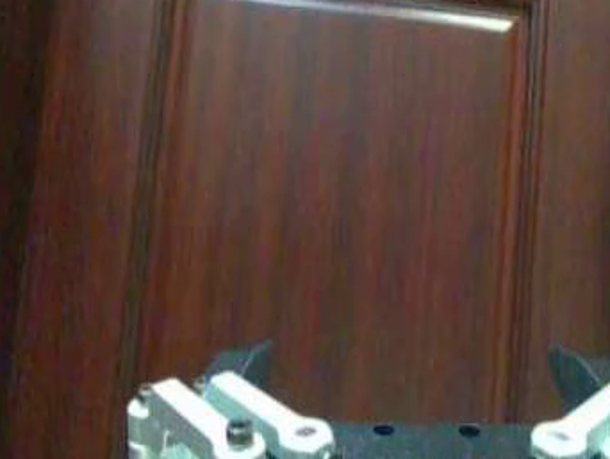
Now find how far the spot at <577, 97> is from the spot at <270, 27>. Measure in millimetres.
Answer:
350
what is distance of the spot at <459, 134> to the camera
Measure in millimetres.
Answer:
621
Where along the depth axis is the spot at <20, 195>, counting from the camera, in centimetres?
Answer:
65.7
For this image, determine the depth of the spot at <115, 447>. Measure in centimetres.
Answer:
65.8
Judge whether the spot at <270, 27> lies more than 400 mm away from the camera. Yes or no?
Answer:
Yes
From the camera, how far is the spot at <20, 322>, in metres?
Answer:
0.673
